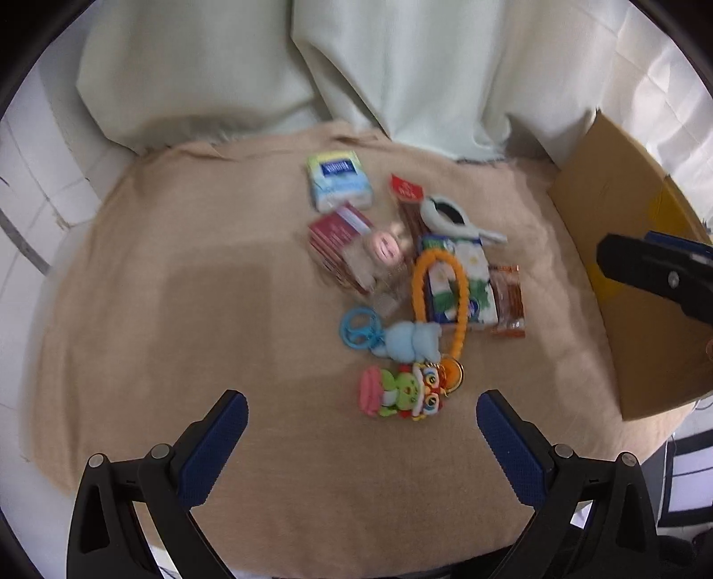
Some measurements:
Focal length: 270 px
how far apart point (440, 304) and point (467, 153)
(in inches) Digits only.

9.9

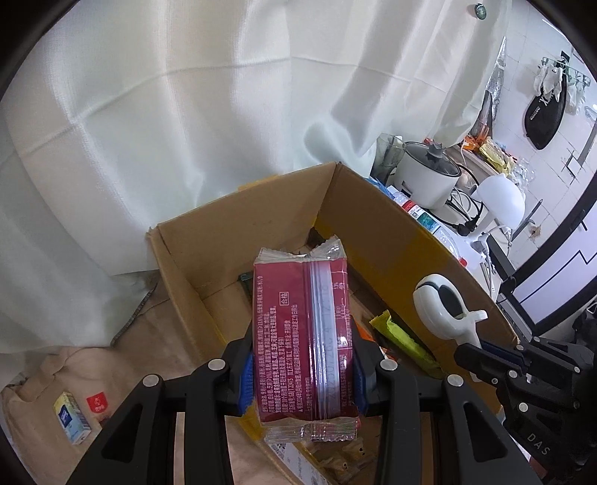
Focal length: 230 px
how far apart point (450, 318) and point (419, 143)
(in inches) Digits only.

22.4

